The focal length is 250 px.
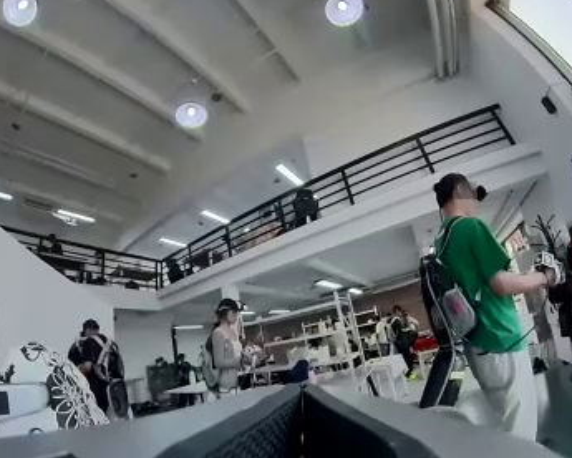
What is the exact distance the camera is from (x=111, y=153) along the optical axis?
233.45 inches

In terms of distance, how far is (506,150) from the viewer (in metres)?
2.530

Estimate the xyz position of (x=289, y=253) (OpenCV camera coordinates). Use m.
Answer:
(0.049, 0.378, 3.931)

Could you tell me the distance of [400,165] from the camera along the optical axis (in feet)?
11.735

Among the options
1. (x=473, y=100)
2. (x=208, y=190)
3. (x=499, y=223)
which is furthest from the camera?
(x=208, y=190)

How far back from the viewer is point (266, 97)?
5.467 m

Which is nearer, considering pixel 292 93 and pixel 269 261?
pixel 269 261

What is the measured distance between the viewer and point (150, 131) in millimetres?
5769

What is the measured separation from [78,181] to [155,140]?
2804 millimetres

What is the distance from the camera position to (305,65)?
4663 millimetres

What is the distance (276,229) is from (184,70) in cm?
380.9

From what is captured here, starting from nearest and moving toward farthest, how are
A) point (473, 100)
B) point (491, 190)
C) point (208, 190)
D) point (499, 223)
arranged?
point (491, 190), point (473, 100), point (499, 223), point (208, 190)

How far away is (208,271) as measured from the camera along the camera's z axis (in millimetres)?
4740

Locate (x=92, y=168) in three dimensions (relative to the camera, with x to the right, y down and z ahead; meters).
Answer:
(-5.368, -1.813, 6.094)

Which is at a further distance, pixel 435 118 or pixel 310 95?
pixel 310 95

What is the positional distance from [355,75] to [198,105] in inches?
115.71

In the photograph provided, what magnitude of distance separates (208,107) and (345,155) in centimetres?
347.9

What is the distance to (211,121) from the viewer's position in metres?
5.912

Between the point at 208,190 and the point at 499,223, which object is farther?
the point at 208,190

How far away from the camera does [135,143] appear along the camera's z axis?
19.495ft

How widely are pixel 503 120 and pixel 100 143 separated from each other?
831.3 centimetres

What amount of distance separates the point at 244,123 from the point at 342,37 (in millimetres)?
2748

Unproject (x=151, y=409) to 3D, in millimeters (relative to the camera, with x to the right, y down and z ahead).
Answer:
(-3163, 3970, 4483)
